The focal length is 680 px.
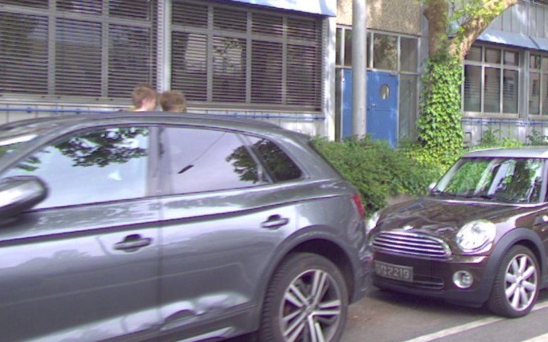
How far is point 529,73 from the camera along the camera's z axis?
21111 mm

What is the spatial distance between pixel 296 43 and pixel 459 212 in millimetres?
11442

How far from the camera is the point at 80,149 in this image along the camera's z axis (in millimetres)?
5168

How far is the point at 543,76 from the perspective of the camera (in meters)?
25.4

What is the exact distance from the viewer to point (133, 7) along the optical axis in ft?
49.3

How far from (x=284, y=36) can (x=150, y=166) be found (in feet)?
38.7

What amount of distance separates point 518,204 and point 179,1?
32.5ft

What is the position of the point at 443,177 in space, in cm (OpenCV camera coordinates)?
(185, 7, 731)

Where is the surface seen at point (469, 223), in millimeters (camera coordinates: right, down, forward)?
(1688, 431, 5781)

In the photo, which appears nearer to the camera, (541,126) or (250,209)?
(250,209)

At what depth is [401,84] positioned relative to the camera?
1968 cm

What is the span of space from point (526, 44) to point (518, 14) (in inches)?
38.9

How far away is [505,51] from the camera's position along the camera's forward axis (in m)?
20.6

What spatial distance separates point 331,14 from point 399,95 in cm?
364

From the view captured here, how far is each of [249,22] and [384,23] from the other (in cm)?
471

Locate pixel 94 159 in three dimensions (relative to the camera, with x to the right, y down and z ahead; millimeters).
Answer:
(-1244, -82, 4883)

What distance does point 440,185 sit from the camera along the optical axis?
7201 mm

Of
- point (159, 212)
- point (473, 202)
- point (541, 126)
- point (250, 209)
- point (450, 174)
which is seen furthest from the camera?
point (541, 126)

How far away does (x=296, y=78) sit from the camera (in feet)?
50.9

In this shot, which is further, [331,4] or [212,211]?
[331,4]

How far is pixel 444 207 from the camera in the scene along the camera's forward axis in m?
6.19

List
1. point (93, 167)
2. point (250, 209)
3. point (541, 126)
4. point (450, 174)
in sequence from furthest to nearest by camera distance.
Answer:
point (541, 126) → point (450, 174) → point (93, 167) → point (250, 209)
